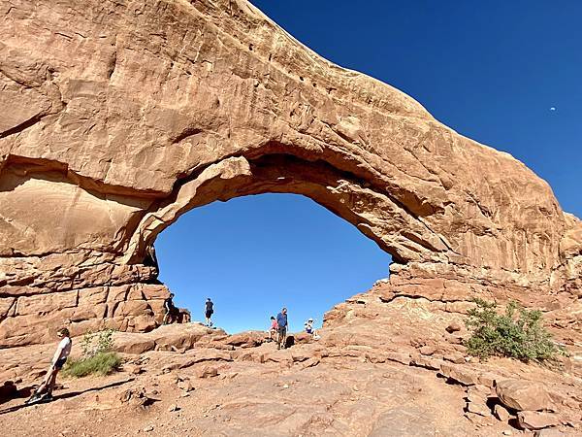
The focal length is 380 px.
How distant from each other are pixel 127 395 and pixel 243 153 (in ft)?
39.1

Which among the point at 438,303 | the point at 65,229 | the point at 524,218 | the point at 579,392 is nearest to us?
the point at 579,392

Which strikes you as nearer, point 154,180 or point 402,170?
point 154,180

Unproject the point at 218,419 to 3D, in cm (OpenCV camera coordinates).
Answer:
(-131, 363, 689)

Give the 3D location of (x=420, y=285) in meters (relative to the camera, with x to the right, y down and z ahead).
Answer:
(7.10, 3.70, 20.86)

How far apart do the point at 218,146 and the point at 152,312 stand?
23.8 ft

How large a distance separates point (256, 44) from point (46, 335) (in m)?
14.5

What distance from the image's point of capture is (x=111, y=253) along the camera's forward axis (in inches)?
543

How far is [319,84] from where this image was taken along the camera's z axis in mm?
19812

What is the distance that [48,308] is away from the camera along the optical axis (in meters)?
12.1

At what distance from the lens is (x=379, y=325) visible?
17469 millimetres

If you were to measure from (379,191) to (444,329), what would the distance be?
811 cm

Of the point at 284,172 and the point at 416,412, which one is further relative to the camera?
the point at 284,172

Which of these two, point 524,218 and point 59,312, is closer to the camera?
point 59,312

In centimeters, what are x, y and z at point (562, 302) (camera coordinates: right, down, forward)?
(1533, 474, 2152)

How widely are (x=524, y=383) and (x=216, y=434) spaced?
6.27 m

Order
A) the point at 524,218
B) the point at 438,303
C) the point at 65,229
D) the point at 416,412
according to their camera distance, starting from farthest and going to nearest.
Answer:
the point at 524,218 → the point at 438,303 → the point at 65,229 → the point at 416,412

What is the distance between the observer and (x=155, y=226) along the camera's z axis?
15.1 meters

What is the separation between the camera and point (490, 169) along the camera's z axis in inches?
944

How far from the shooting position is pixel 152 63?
48.4 feet

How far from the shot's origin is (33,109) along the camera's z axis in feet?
40.6

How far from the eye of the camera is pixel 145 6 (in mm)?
14664

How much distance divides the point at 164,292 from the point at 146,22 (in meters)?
10.5
